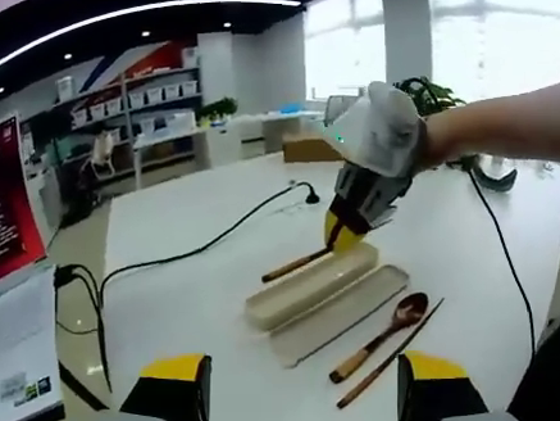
the point at [212, 121]-the point at [395, 195] closer to camera	The point at [395, 195].
farther of the point at [385, 170] and the point at [122, 67]	The point at [122, 67].
distance from the point at [385, 170] to the point at [395, 195]	0.05 meters.
the point at [144, 331] or the point at [282, 87] farther away	The point at [282, 87].
range to the point at [226, 10]	3.76 meters.
point-to-point distance the point at [226, 10]–the point at [122, 67]	1.97 meters.
3D distance between the point at [282, 87] and the point at [144, 331]	4.80 meters.
